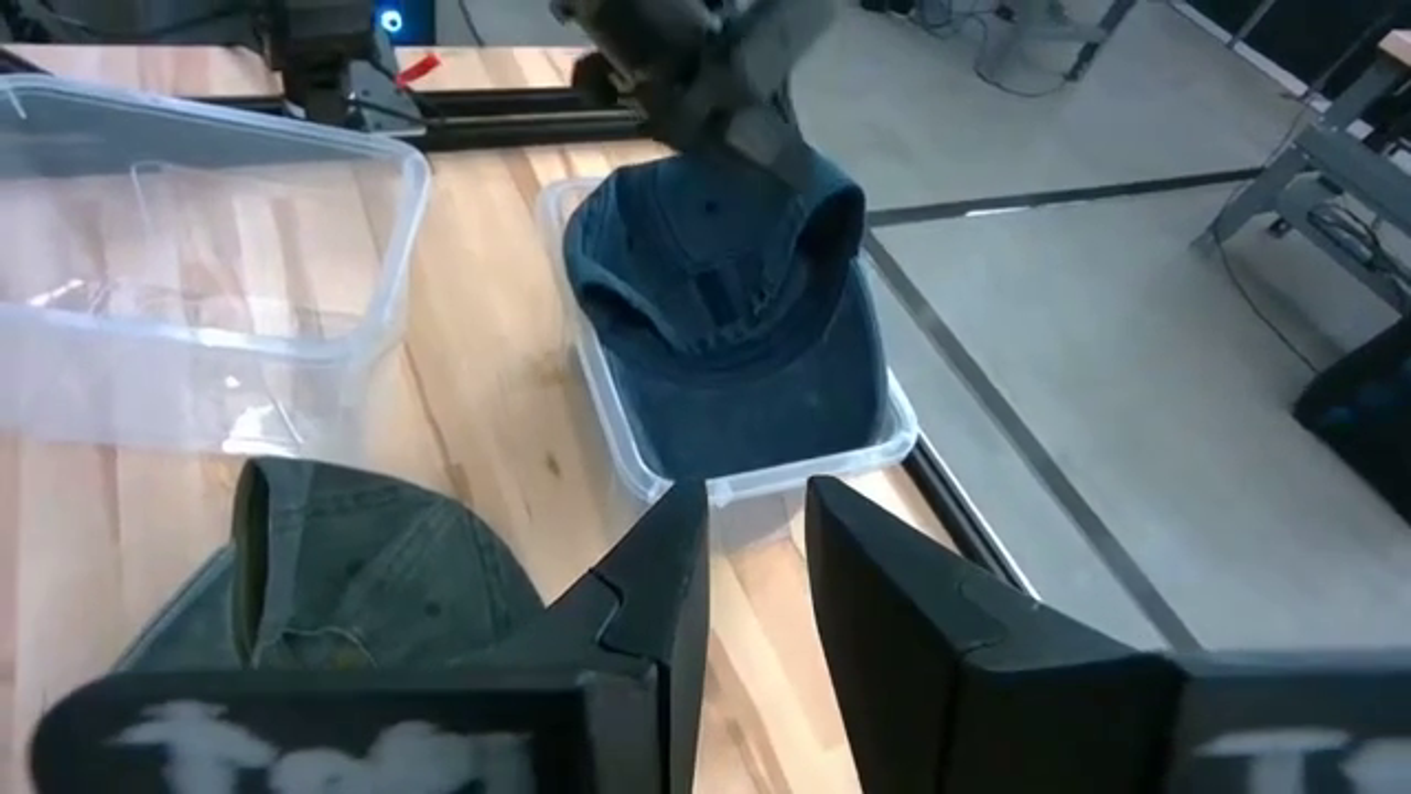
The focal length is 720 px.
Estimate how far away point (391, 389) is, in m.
0.530
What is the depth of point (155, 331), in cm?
35.2
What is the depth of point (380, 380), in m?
0.533
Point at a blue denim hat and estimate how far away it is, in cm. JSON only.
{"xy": [708, 254], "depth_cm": 49.2}
